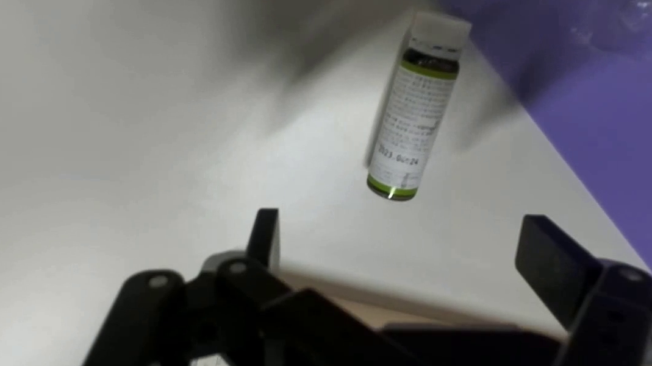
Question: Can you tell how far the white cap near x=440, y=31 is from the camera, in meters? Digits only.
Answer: 0.172

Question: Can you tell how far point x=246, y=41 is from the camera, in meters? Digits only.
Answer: 0.191

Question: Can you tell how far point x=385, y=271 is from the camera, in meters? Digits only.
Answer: 0.251

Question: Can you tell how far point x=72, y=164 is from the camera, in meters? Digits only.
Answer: 0.216

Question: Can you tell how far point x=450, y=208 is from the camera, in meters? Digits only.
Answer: 0.233

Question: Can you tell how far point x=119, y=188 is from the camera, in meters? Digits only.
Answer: 0.222

